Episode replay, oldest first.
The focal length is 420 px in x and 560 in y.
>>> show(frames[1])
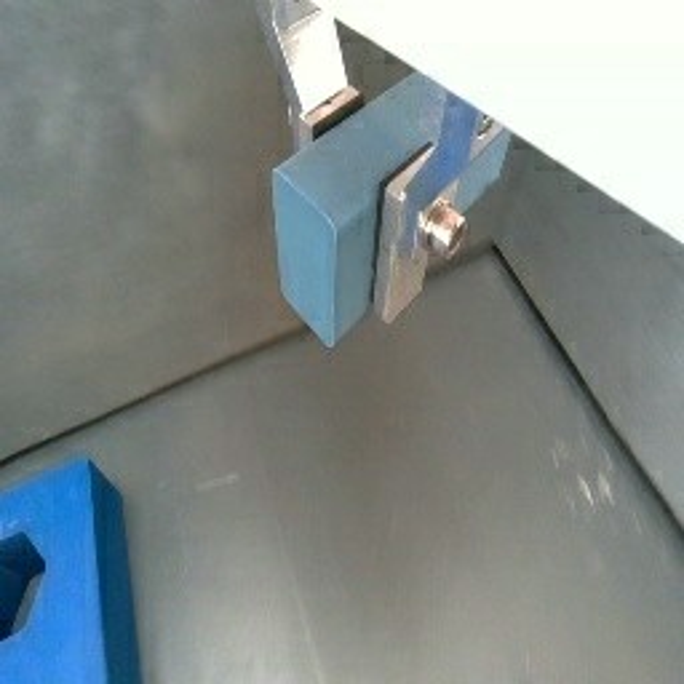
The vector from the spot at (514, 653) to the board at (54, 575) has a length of 10 inches.
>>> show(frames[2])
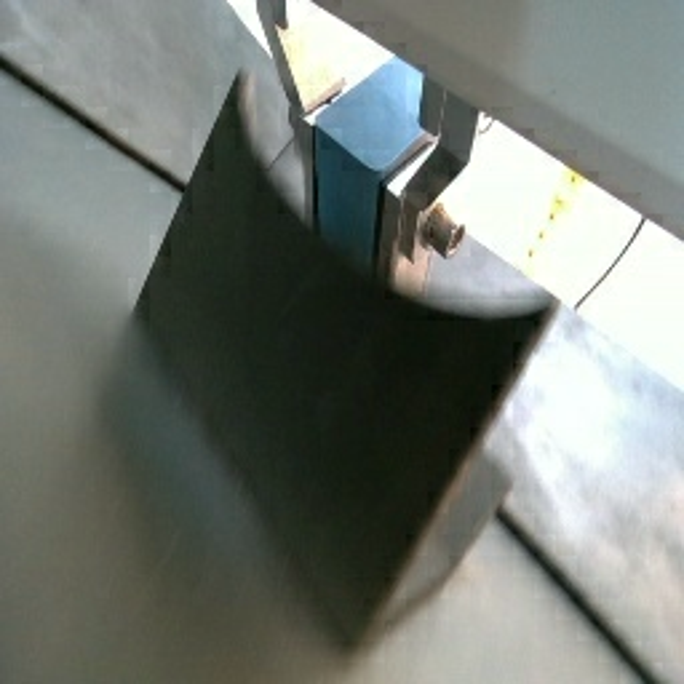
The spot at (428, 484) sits 4 inches from the camera.
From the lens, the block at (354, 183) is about 5 inches away.
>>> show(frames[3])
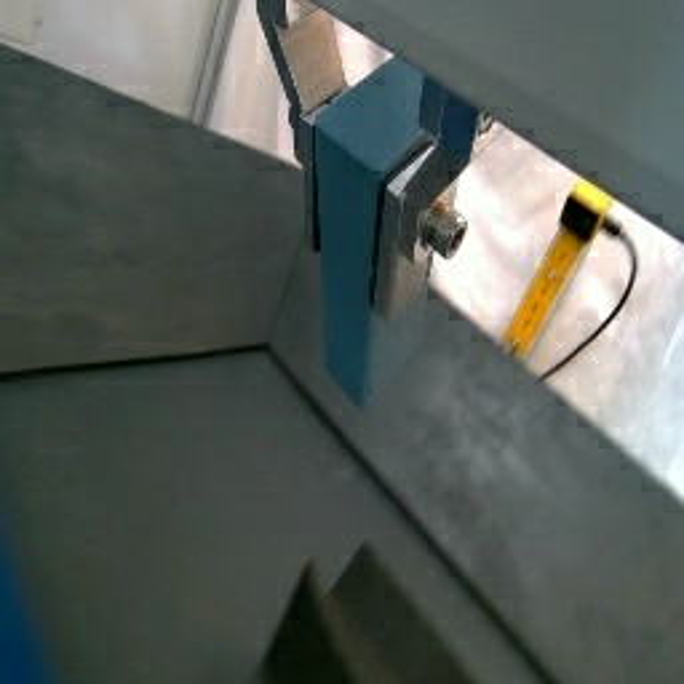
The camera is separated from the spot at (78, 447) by 13 inches.
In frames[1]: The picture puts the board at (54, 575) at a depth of 9 inches.
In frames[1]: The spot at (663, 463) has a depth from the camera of 11 inches.
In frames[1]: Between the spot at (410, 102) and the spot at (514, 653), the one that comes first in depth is the spot at (410, 102).
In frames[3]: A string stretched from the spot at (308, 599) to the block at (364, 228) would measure 7 inches.
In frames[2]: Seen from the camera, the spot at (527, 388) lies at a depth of 14 inches.
